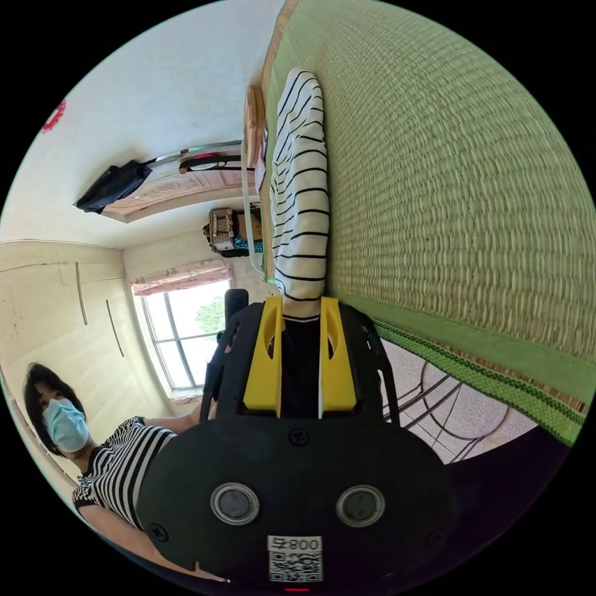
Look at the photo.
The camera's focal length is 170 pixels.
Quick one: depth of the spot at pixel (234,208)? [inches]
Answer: ~80.4 inches
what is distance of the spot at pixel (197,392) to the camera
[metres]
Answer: ~3.188 metres
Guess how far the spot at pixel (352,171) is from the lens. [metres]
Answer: ~0.133 metres
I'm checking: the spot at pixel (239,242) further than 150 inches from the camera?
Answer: No
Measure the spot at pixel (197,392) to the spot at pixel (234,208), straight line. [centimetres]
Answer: ~368.6 centimetres
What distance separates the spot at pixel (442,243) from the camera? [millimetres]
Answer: ~69 millimetres
